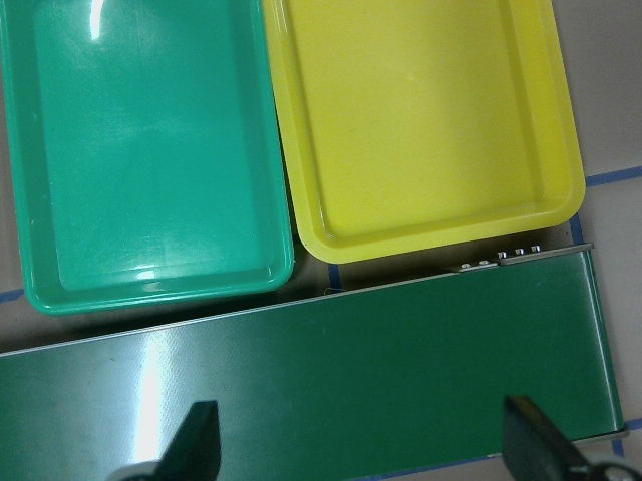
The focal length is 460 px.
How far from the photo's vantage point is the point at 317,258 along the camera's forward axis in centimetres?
45.1

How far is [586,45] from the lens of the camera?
0.447 m

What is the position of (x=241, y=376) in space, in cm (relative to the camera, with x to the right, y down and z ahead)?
(-7.1, 11.5, 38.3)

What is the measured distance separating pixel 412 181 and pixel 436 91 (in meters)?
0.090

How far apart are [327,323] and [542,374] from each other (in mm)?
180

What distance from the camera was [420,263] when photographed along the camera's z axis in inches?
17.67

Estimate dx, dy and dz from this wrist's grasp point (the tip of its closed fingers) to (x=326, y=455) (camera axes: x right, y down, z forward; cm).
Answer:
(-1.1, 11.9, 22.0)

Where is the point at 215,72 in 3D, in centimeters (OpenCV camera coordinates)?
(-10.8, -16.0, 45.0)

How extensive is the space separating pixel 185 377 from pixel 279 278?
0.115 m

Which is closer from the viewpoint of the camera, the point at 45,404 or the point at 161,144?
the point at 45,404

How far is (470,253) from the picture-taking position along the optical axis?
1.472ft

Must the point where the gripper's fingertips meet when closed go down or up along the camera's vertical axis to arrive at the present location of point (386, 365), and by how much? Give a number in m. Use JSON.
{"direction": "down", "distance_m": 0.045}

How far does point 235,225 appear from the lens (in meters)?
0.448

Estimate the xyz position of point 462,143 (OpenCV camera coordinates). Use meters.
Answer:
(0.131, -0.090, 0.446)

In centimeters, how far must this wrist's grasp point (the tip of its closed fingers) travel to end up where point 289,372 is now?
23.3

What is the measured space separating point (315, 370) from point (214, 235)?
0.535ft

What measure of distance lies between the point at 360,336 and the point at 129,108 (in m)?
0.310

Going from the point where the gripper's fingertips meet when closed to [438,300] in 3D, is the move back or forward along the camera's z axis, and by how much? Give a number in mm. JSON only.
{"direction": "forward", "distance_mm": 222}

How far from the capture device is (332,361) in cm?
38.2

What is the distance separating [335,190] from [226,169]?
108 mm

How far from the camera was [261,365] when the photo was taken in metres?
0.383

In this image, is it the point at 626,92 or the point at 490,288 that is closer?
the point at 490,288

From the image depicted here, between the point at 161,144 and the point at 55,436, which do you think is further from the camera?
the point at 161,144

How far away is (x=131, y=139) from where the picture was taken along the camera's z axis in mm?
451

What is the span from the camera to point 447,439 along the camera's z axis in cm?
37.8
